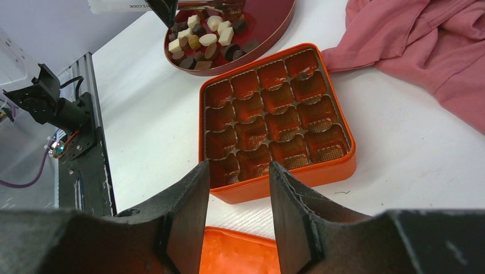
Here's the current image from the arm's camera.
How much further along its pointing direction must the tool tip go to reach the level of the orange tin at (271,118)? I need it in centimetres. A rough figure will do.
about 15 cm
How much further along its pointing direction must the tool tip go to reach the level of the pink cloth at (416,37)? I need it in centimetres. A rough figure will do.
about 22 cm
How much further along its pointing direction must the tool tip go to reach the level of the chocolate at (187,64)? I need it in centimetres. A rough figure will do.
about 34 cm
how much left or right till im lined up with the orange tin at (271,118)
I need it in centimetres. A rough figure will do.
right by 4 cm
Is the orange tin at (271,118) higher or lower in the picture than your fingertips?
higher
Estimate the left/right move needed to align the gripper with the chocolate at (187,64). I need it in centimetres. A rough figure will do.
left by 10 cm
